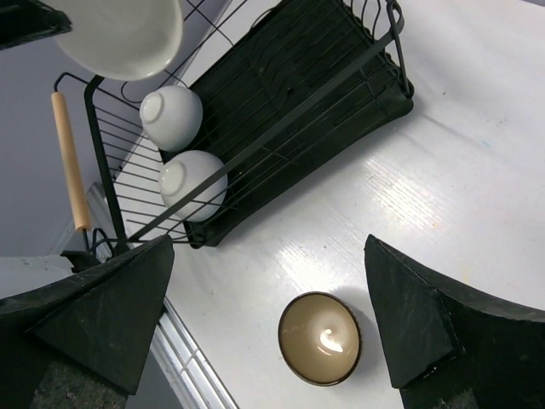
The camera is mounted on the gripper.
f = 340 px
1. What's the white bowl at column 171, row 111's width?
1. 60 mm 2. 34 mm 3. 107 mm
3
2. What's the depth of the cream-beige bowl at column 318, row 330 in this frame?
1. 133 mm 2. 883 mm 3. 469 mm 4. 249 mm
3
3. Give your best guess for how wide the cream-beige bowl at column 318, row 330 is.
1. 59 mm 2. 197 mm 3. 107 mm 4. 361 mm
3
